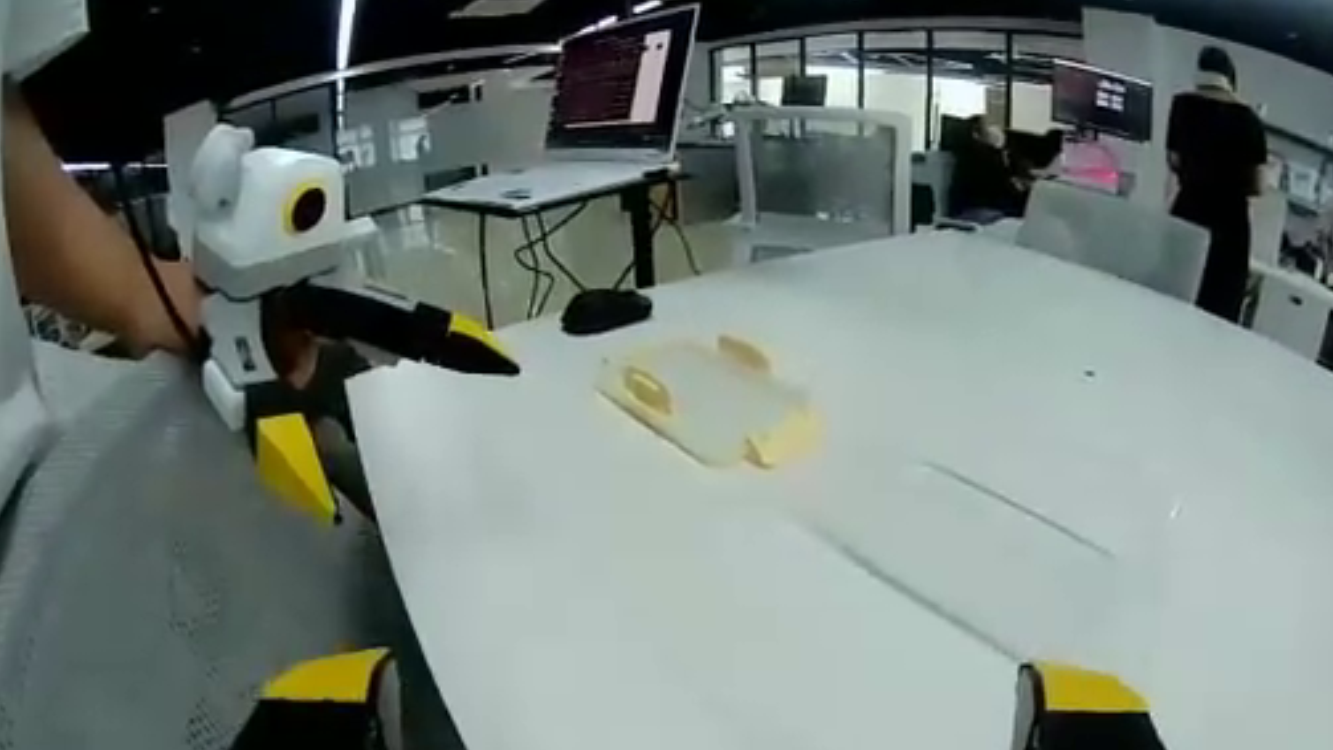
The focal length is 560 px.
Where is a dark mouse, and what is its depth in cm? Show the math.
Location: (605, 311)
Endpoints: (563, 312), (650, 312)
Apparent size = 650 - 563 = 87 px
Actual size ~ 9.6 cm
Depth = focal length * actual size / apparent size = 560 * 9.6 / 87 = 61.8 cm
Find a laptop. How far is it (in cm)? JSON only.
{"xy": [621, 86], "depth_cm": 76.9}
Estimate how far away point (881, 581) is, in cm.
26.2
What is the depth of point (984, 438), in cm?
37.5
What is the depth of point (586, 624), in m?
0.244
